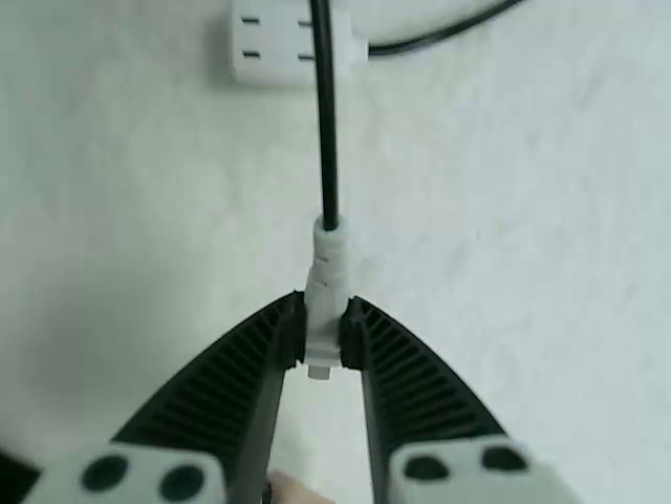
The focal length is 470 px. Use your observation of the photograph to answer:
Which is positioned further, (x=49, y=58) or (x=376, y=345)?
(x=49, y=58)

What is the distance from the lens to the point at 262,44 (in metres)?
0.193

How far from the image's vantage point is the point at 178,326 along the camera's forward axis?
0.229 m

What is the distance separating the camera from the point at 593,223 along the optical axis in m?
0.224

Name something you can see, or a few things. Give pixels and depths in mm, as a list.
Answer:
- white outlet block (275, 43): 193 mm
- white two-prong plug (326, 289): 128 mm

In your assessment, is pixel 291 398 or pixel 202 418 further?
pixel 291 398

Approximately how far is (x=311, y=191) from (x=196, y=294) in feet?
0.243

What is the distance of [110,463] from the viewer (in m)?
0.074

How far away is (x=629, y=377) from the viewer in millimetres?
241

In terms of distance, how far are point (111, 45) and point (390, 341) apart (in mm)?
178

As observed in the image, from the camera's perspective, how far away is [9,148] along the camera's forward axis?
0.210 meters

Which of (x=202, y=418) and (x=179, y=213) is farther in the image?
(x=179, y=213)

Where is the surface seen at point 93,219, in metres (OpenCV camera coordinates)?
(-0.116, -0.015, 0.218)

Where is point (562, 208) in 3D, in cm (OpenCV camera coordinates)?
(10.1, -2.1, 22.2)

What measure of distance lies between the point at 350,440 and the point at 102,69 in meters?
0.209

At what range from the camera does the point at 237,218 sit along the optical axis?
21.9cm

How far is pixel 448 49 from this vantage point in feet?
0.671

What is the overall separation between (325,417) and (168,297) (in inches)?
3.85
